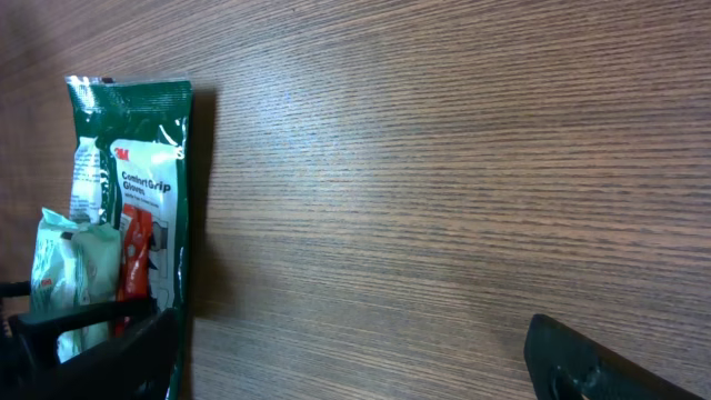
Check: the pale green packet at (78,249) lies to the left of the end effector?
Yes

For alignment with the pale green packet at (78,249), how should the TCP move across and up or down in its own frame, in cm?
16.7 cm left, 4.6 cm down

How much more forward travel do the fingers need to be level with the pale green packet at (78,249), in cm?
11.1 cm

